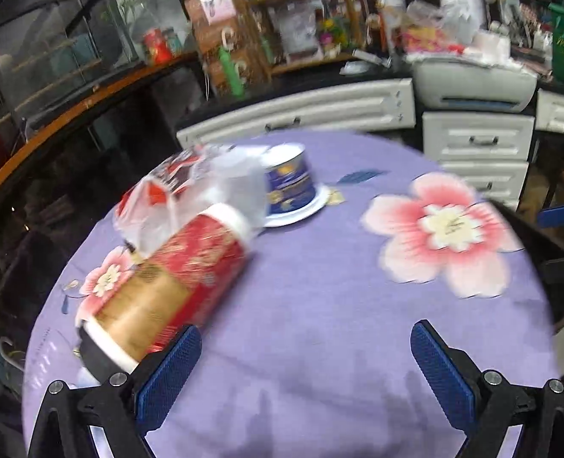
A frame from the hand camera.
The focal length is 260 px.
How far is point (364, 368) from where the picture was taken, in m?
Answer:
0.148 m
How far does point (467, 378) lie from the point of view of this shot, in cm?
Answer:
5.6 cm
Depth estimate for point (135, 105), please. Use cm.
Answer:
114.6 cm
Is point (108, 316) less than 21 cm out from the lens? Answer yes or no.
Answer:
yes
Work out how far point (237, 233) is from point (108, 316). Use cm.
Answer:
12.8 cm
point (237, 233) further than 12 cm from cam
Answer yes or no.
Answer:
yes
